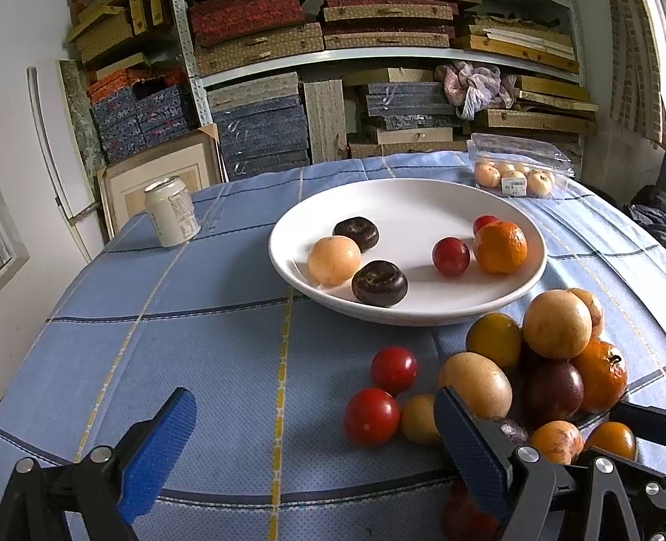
the spot at pixel (498, 342) depth estimate:
15.5 cm
the spot at pixel (267, 335) depth:
22.7 cm
farther item, the spot at pixel (304, 208) vs the spot at pixel (150, 532):
the spot at pixel (304, 208)
camera-to-spot at pixel (505, 222) distance:
22.8 cm
the spot at pixel (70, 328) depth:
25.5 cm
